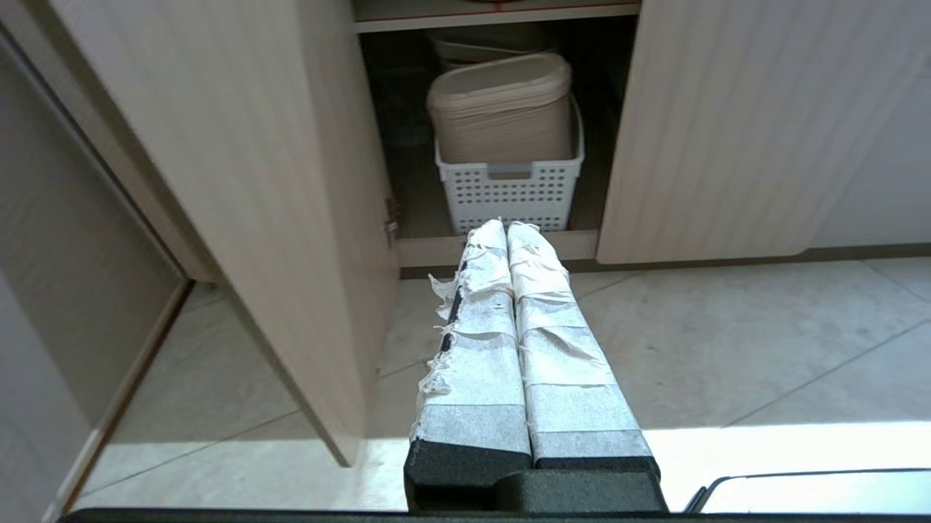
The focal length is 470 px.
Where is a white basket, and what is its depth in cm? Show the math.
Location: (508, 192)
Endpoints: (446, 200), (582, 163)
Span in pixels = √((582 - 446)² + (200 - 163)²) = 141 px
Real span ≈ 24.9 cm
Depth = focal length · real span / span in pixels = 470 · 24.9 / 141 = 83.0 cm
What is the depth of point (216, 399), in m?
0.82
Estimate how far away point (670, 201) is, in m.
0.82
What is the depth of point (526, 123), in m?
0.77
